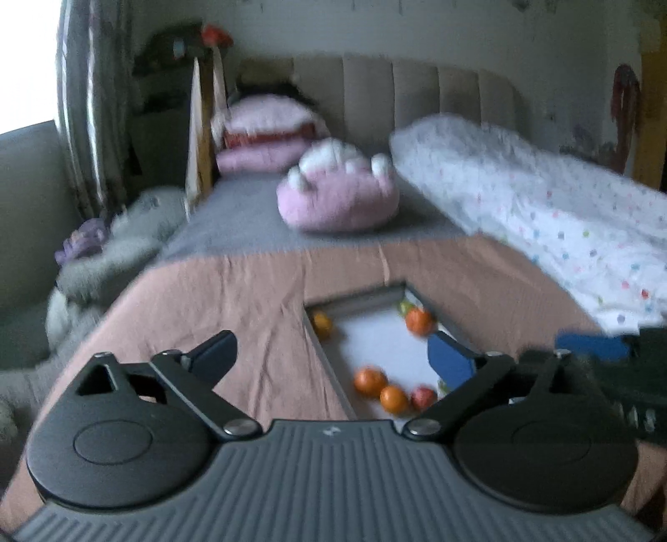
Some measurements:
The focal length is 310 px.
dist point 356,174 to point 219,69? Give it in millimeters.
1048 mm
Point 157,277 or point 219,69, farther from camera?
Point 219,69
Which of point 356,174 and point 244,126 is at the greater distance from the camera?
Point 244,126
please estimate depth for point 245,304
Give it in millimeters.
520 mm
Tell me how far it is between point 115,66 and point 195,177. Give it in millimeters.
889 mm
Judging from the image, how far is point 245,304 from point 157,277? Give it in millimeters.
223 mm
Give me the depth of point 195,177. Give it in millimeters.
1366 mm
Estimate the camera's range to point 115,66. Give it in millimeters.
1133 mm
